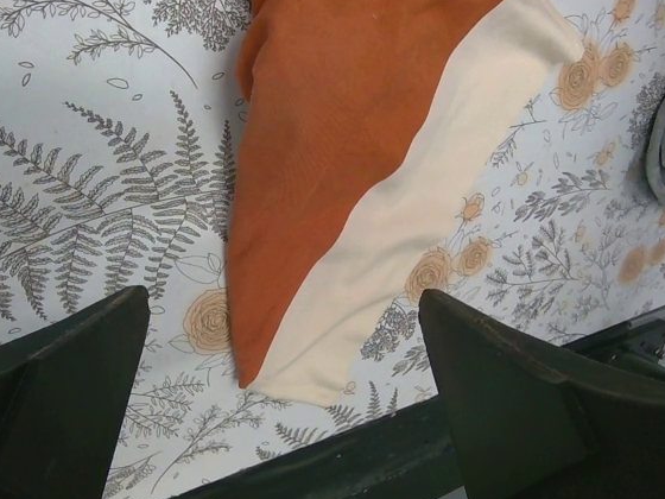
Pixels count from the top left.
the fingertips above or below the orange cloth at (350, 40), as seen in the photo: below
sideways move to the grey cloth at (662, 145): right by 29.2 cm
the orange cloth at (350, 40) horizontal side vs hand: right
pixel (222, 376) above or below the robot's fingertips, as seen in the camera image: below
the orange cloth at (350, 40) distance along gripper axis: 11.6 cm
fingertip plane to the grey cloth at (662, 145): 20.7 cm
